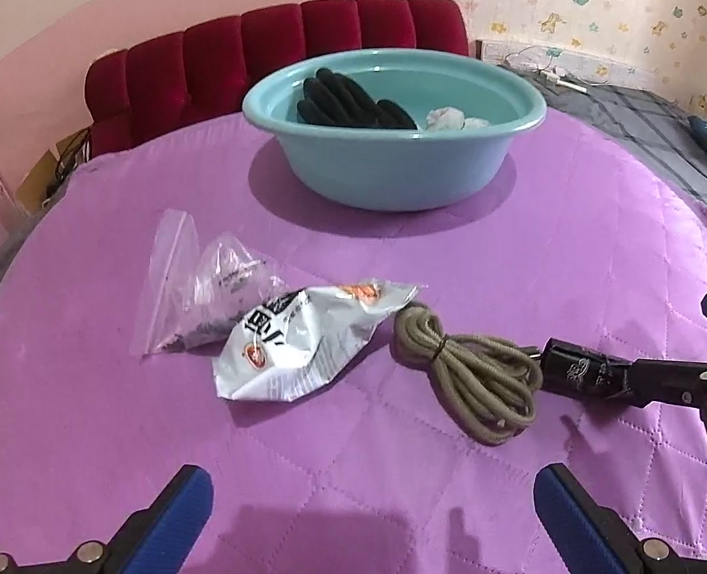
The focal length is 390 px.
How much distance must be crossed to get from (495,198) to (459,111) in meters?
0.106

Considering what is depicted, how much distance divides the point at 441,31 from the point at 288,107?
1.017 meters

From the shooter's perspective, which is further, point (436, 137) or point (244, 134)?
point (244, 134)

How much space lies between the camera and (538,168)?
37.6 cm

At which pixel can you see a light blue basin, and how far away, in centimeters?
(396,169), 26.8 centimeters

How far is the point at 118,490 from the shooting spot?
0.602ft

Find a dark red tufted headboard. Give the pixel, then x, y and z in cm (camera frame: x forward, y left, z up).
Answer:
[277, 56], at (102.6, 23.5, 72.2)

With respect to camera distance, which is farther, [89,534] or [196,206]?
[196,206]

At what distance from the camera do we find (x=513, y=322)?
247mm

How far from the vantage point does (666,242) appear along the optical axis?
293mm

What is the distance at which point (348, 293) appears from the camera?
0.708ft

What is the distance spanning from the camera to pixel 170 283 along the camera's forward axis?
22.5 centimetres

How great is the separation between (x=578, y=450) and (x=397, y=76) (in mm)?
429

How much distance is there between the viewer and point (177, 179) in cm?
40.6

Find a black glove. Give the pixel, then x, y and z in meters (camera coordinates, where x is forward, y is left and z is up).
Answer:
[346,103], at (0.377, 0.009, 0.196)

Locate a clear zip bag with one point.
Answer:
(189,288)

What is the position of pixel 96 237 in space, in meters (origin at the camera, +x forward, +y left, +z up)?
(0.350, 0.275, 0.066)

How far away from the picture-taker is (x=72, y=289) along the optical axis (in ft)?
0.983

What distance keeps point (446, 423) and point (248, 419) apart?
0.118 meters

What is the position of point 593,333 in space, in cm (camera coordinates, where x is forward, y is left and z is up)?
(23.4, -16.9, -2.7)

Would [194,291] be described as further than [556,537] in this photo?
Yes
